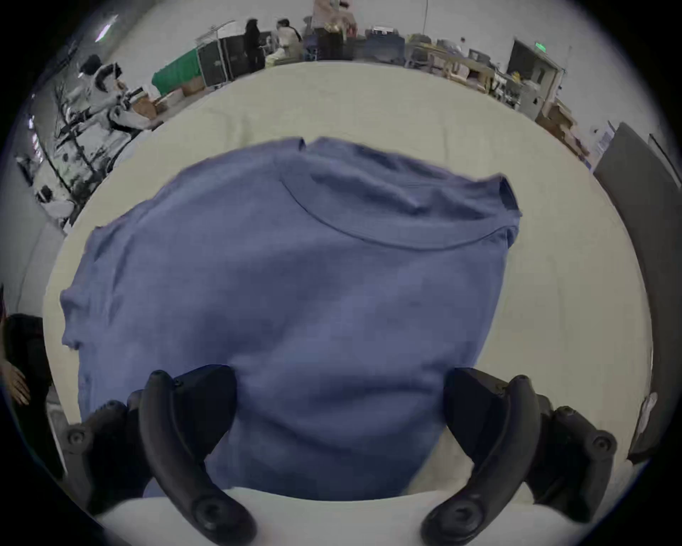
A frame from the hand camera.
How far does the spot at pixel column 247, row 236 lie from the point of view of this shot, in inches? approximately 6.7 inches
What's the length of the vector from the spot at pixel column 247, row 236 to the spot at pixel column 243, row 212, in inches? approximately 1.1 inches
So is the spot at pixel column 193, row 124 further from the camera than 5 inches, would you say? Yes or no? yes
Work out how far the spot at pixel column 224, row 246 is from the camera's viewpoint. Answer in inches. approximately 6.6 inches
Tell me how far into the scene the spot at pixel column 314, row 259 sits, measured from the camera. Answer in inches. approximately 6.9 inches
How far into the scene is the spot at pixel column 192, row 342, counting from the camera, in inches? approximately 6.0 inches
